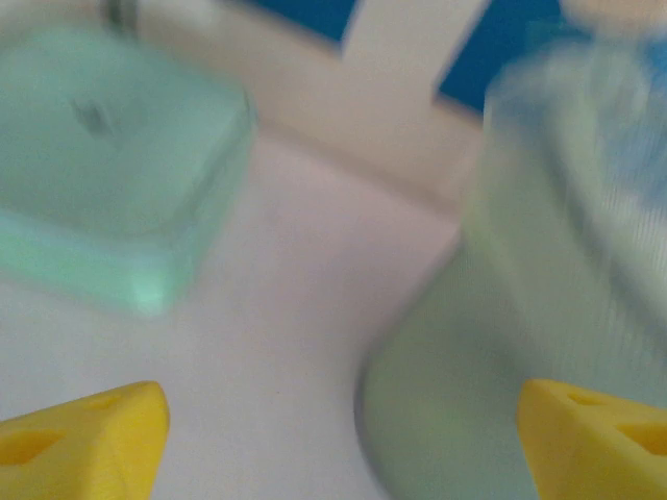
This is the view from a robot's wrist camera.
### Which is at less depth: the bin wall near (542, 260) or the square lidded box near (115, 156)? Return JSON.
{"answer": "bin wall"}

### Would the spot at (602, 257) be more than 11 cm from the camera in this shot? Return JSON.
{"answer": true}

